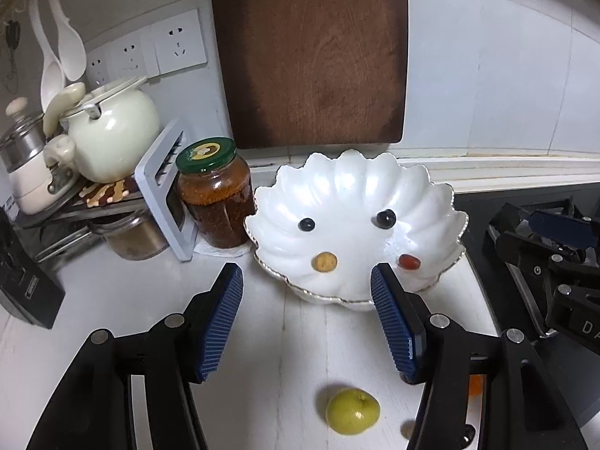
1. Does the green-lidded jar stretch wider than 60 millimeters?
yes
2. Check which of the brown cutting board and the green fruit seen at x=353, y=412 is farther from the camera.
the brown cutting board
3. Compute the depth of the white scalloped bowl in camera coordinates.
387 millimeters
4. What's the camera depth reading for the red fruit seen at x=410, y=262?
318 millimeters
